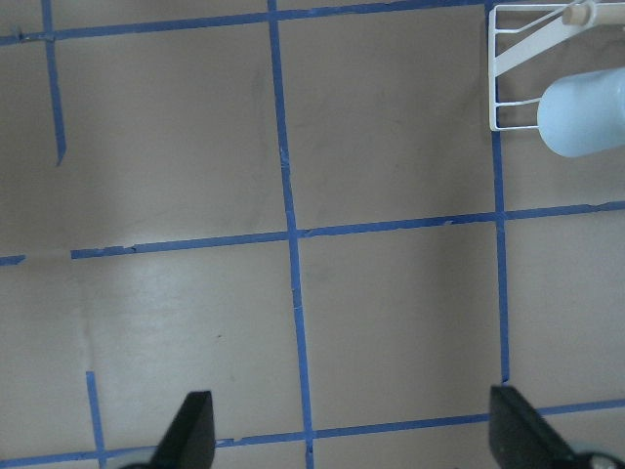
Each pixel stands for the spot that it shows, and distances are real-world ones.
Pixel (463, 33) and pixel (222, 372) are 46.8 cm apart.
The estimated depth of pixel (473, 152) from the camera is 51.1 cm.
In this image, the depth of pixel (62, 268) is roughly 51.2 cm.
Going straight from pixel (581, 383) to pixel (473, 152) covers 30.6 cm.
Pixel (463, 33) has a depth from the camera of 49.7 cm.
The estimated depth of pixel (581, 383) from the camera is 54.1 cm.
